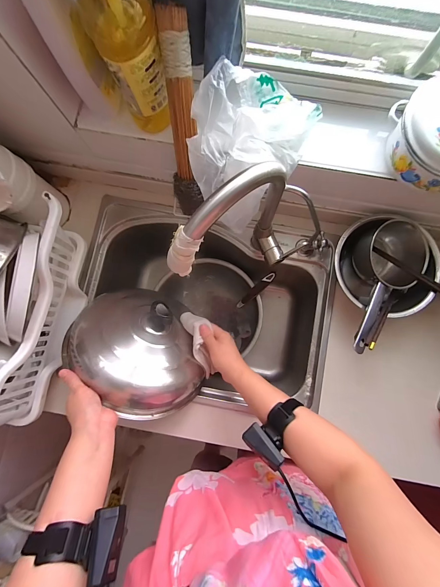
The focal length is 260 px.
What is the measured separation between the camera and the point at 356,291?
59.8 cm

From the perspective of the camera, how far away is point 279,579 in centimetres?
23.2

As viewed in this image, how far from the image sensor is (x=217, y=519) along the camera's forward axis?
0.398 m

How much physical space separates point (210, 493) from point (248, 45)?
0.752 meters

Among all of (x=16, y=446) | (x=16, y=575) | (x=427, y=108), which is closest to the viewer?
(x=16, y=575)

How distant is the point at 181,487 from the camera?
49.6 cm

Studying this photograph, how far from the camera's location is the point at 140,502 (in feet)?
3.996

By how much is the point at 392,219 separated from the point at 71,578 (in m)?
0.716

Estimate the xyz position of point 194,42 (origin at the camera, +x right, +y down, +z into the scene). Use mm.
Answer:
(-35, -369, 390)

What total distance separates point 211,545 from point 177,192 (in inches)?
22.49

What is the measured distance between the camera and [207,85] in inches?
14.41

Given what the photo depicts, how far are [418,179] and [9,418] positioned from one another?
84.9 centimetres

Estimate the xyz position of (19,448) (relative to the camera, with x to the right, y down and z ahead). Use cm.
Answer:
(-63.3, 49.1, 86.0)

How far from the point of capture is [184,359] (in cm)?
53.7

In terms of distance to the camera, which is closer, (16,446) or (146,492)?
(16,446)

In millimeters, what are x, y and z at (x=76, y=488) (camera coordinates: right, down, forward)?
(-186, 256, 349)

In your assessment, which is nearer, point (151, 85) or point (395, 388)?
point (151, 85)

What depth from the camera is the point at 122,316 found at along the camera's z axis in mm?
524

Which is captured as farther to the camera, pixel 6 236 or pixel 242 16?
pixel 6 236

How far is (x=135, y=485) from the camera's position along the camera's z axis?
1.269 m

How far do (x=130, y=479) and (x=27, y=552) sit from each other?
116.1cm

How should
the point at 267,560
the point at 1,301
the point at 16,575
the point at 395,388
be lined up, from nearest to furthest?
1. the point at 267,560
2. the point at 16,575
3. the point at 1,301
4. the point at 395,388

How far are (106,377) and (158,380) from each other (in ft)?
0.436
